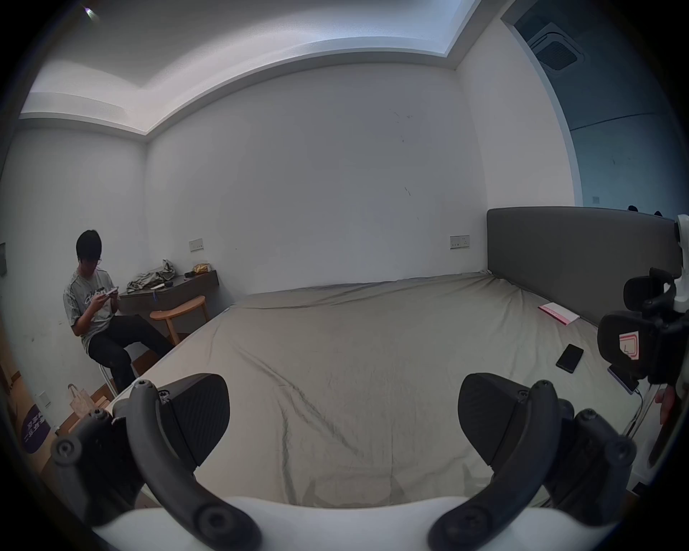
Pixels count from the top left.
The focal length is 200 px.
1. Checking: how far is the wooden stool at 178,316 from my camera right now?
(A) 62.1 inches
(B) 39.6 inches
B
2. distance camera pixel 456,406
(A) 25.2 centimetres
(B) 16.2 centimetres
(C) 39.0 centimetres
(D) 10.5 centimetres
C
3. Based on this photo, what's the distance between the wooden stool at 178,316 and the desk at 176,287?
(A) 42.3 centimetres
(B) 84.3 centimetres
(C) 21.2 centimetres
C
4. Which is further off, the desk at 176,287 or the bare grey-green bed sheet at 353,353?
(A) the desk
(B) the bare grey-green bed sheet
A
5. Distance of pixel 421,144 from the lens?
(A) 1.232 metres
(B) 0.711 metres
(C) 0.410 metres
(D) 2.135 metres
A
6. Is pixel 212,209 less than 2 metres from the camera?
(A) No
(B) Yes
B
